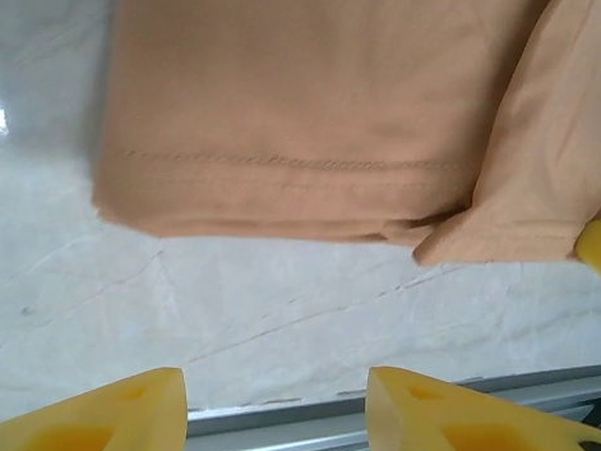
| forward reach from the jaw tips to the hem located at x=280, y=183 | 6.3 cm |
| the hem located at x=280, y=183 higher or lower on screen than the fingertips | higher |
